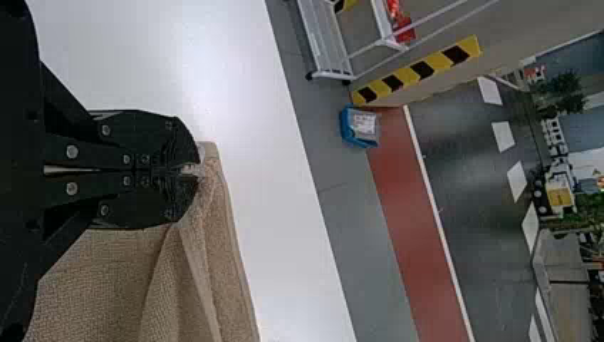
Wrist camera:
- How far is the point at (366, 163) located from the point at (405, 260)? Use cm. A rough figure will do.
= 74
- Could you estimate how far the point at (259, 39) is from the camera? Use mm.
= 385
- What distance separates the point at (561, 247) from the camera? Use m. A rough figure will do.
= 7.24
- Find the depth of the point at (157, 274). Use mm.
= 233
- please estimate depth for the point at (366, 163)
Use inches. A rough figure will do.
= 81
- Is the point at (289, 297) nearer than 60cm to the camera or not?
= Yes
